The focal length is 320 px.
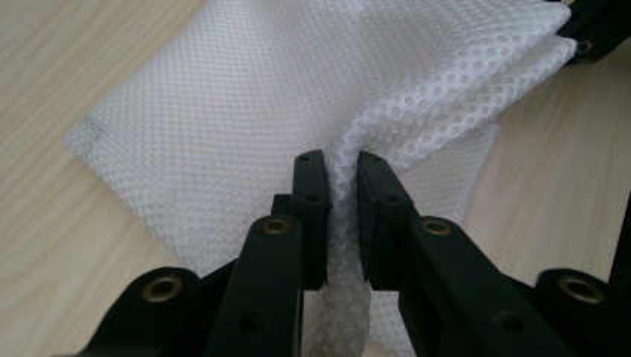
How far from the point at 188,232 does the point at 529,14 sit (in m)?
0.167

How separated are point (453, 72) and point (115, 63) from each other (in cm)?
20.2

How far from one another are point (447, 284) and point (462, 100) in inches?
3.28

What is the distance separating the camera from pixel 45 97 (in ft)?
0.639

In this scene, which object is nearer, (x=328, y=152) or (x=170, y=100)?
(x=328, y=152)

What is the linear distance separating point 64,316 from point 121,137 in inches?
3.61

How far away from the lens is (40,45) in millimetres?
208

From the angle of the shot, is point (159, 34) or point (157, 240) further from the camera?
point (159, 34)

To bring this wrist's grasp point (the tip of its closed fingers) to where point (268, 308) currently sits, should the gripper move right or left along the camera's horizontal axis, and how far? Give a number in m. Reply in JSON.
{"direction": "left", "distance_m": 0.017}

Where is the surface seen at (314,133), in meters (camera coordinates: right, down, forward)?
(-0.001, -0.025, 0.175)

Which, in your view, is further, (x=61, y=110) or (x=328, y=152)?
(x=61, y=110)

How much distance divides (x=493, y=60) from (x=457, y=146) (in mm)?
75

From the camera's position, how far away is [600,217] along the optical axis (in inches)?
6.93

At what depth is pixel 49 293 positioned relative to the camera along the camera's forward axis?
0.157 meters

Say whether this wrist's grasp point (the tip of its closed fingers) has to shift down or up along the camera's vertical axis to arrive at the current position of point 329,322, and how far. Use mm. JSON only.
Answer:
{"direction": "down", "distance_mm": 40}

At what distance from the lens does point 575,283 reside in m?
0.060

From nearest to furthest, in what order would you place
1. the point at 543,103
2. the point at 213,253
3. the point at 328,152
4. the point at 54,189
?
1. the point at 328,152
2. the point at 213,253
3. the point at 54,189
4. the point at 543,103

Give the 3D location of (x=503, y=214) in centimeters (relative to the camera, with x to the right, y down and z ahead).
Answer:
(10.3, 2.0, 17.5)

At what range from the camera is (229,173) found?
0.564ft

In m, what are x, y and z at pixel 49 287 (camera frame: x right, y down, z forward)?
(-0.131, 0.054, 0.158)

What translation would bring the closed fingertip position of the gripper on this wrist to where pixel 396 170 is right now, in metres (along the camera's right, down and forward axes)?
(0.022, -0.005, 0.017)

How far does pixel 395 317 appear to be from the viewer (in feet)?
0.480

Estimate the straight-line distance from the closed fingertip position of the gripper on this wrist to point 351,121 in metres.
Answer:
0.022

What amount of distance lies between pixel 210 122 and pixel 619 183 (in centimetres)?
23.6

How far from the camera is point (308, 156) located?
0.111 m

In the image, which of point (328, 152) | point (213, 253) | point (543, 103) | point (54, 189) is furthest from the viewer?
point (543, 103)

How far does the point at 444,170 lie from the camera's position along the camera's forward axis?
0.175 m
